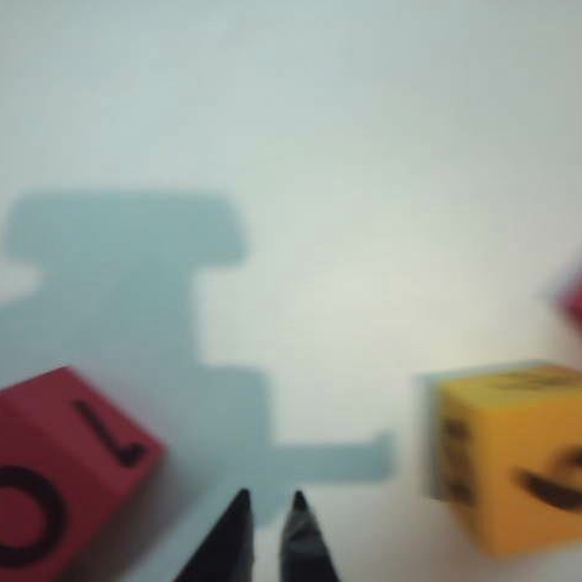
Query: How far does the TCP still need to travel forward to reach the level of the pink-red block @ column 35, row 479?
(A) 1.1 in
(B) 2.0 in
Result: B
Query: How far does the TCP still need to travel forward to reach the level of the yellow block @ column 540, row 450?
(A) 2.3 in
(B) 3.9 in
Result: A
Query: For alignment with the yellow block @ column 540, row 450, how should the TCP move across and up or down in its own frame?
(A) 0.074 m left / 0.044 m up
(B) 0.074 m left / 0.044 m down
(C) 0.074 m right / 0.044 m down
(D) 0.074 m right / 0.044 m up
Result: C
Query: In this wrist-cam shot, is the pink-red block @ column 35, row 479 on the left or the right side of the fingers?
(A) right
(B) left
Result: B
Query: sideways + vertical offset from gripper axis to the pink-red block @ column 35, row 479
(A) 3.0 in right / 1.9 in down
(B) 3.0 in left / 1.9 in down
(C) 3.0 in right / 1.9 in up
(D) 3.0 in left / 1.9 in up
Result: B
